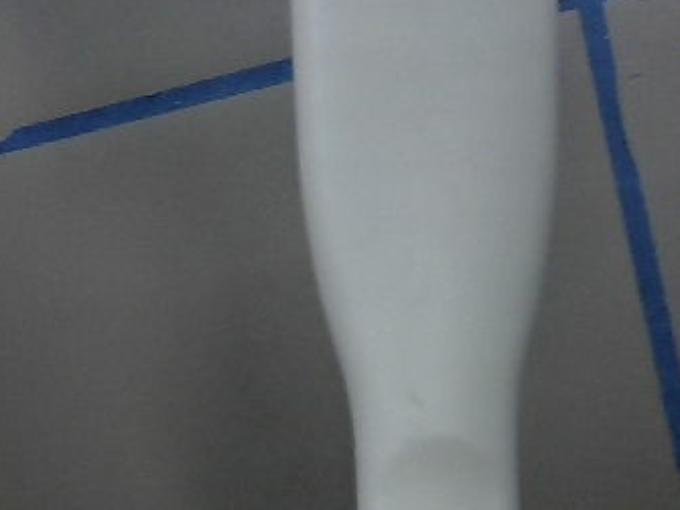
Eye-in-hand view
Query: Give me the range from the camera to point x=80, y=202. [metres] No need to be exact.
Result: That's 0.42 m.
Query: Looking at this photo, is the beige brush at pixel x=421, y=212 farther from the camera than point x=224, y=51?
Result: nope
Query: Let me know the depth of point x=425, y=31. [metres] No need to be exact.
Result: Looks like 0.13 m.
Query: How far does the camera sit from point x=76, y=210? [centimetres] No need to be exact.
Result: The camera is 42 cm from point x=76, y=210.
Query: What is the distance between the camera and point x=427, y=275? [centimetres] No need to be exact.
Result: Looks like 13 cm.
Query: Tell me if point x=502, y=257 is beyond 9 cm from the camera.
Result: yep
